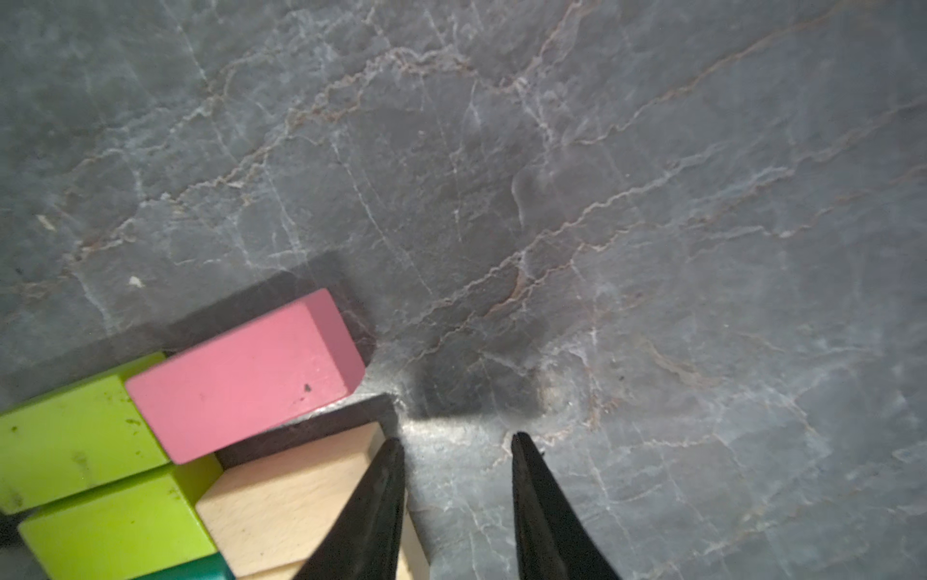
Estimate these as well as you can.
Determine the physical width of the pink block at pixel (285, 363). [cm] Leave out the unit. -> 2.9
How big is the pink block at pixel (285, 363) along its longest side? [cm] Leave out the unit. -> 6.3
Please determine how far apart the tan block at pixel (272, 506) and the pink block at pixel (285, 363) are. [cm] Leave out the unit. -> 4.8
